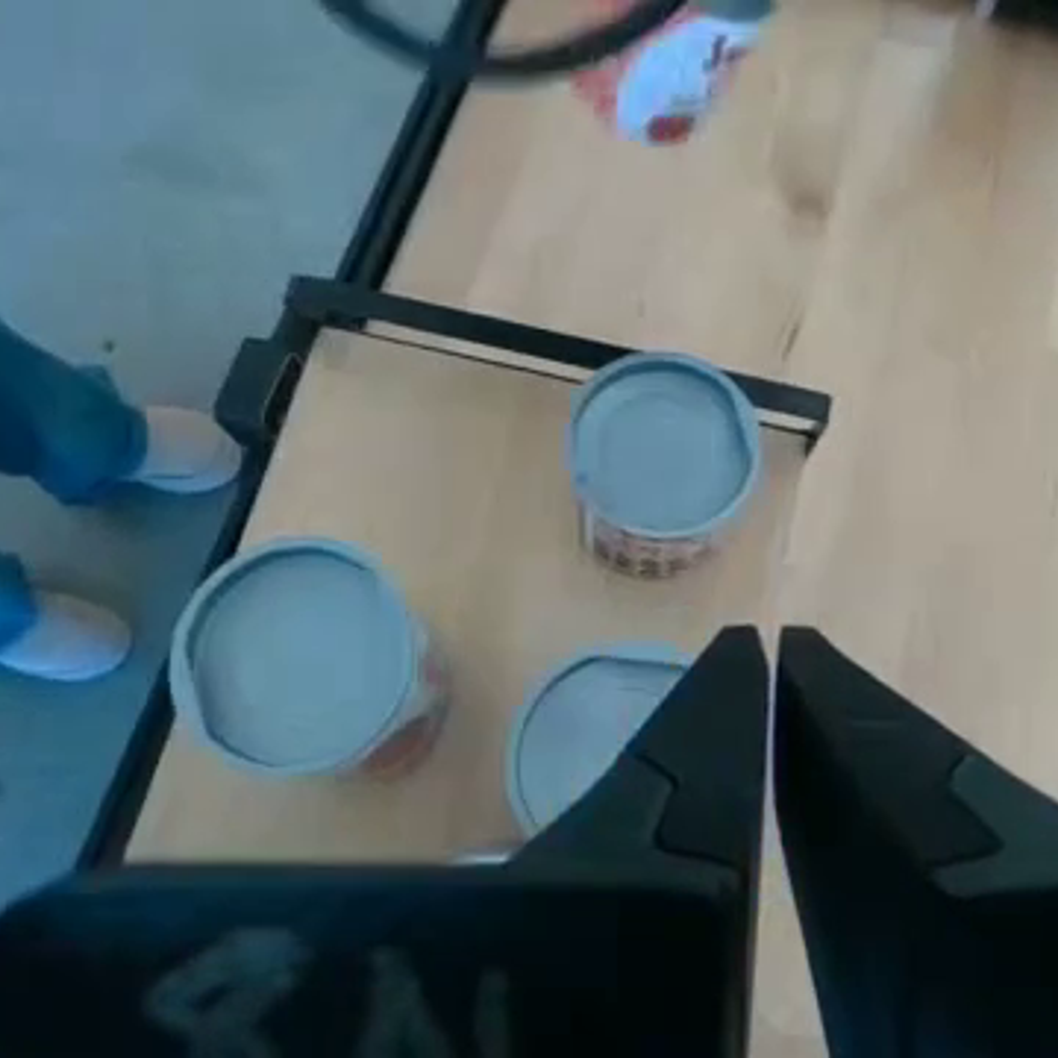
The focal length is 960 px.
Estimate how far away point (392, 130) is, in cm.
148.6
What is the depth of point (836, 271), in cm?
56.8
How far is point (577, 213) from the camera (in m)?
0.57
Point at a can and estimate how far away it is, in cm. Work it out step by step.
Location: (307, 674)
Endpoints: (307, 775), (313, 540)
Span in pixels = sqrt((313 - 307)**2 + (775 - 540)**2) = 235 px
True span ~ 6.5 cm
Depth = focal length * true span / span in pixels = 960 * 6.5 / 235 = 26.6 cm
